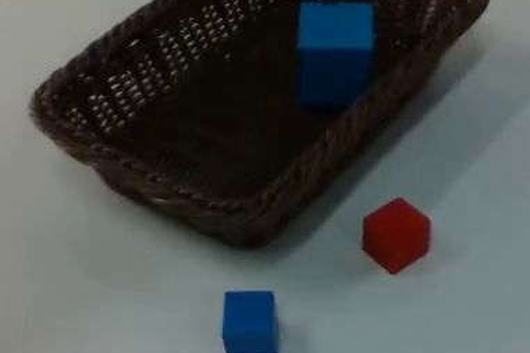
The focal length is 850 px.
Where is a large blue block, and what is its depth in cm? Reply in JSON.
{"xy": [335, 52], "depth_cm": 56.2}
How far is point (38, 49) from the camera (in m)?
0.694
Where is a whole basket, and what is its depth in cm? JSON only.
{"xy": [171, 188], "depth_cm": 48.9}
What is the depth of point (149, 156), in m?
0.581
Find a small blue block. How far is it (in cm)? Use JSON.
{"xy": [249, 325], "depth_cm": 45.6}
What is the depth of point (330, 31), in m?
0.569
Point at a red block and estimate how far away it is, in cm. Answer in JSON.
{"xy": [395, 234], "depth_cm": 49.9}
